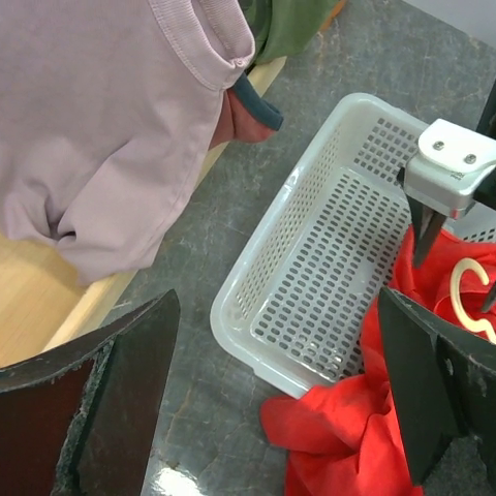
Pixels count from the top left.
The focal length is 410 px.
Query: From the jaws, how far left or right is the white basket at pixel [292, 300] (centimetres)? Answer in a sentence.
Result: The horizontal offset in the image from the tool tip to the white basket at pixel [292, 300] is 1.5 centimetres right.
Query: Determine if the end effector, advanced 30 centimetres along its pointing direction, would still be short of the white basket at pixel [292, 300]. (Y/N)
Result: N
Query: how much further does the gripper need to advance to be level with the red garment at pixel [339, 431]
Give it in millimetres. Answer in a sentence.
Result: Along the gripper's pointing direction, the red garment at pixel [339, 431] lies ahead of the fingertips by 18 millimetres.
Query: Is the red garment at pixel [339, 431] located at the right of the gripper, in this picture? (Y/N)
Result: Y
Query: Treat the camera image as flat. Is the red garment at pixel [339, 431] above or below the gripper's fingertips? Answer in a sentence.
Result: In the camera image, the red garment at pixel [339, 431] is below the gripper's fingertips.
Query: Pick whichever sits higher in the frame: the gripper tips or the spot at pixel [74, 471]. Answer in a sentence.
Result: The gripper tips are higher in the frame.
